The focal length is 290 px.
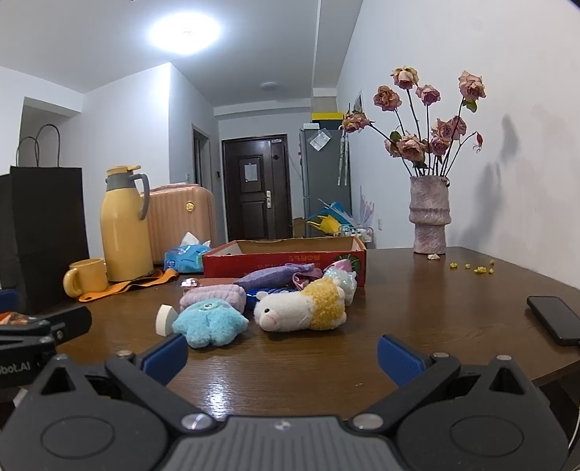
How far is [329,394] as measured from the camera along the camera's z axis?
23.1cm

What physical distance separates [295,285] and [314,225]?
9.162 feet

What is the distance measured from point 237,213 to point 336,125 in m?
2.556

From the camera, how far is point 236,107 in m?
4.710

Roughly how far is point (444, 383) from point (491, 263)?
776 mm

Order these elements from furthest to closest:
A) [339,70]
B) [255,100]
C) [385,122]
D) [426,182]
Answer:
[255,100] → [339,70] → [385,122] → [426,182]

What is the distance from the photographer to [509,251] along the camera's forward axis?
26.73 inches

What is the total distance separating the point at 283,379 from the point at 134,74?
12.641ft

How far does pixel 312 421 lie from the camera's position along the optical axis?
0.052 m

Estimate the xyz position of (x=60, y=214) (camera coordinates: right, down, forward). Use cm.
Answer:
(-56.3, -7.1, 55.3)

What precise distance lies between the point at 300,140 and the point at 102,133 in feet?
8.059

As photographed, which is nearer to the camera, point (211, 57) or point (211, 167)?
point (211, 57)

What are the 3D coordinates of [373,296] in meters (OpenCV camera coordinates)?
(0.146, 0.105, 0.488)

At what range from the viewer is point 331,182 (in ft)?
11.196

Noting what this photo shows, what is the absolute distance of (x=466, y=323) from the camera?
34.3cm

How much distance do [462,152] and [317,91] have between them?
3.468 m

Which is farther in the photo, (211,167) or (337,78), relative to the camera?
(211,167)

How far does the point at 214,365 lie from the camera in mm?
288

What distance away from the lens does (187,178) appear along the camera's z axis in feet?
11.500

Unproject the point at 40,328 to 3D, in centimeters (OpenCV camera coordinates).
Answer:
(-12.9, 4.4, 10.4)

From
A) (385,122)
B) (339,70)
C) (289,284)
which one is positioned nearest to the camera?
(289,284)

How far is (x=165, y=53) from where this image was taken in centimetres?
257.9

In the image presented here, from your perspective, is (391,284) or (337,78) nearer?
(391,284)
